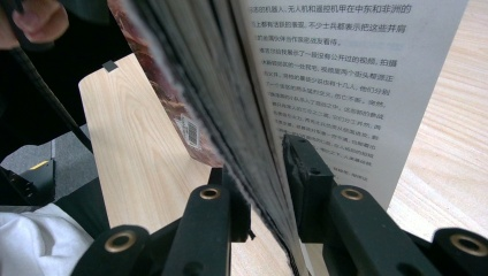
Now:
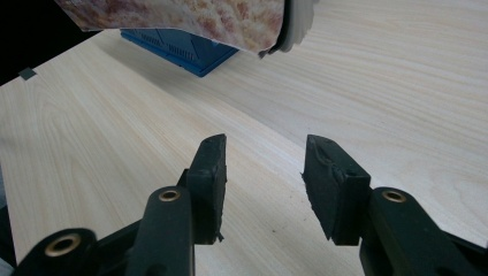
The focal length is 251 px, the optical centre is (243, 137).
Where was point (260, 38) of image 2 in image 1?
moved
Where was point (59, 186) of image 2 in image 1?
[144, 176]
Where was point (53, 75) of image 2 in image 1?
[132, 70]
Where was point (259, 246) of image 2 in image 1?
hidden
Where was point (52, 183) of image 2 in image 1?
[138, 172]
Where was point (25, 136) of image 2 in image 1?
[112, 125]
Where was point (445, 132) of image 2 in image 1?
out of view
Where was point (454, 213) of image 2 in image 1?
out of view
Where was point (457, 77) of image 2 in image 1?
out of view
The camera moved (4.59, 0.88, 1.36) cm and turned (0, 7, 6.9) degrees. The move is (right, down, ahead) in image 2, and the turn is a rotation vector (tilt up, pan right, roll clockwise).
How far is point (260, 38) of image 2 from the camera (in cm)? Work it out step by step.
Same point in image 1: it moved, so can't triangulate
Depth: about 9.9 cm
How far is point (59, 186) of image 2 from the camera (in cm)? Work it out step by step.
Same point in image 1: (144, 176)
Lens distortion: small
With the camera's turn undone = (144, 176) rotated by (0, -7, -6.9) degrees = (113, 192)
Disparity in x = 113 - 59 = 54 px
Pixels from centre = 113 - 243 = -130 px
Depth = (focal length * move right - pixels from centre * move ahead) / disparity = (251 * 4.59 - (-130) * 1.36) / 54 = (1152.09 - (-176.8)) / 54 = 1328.89 / 54 = 24.6 cm
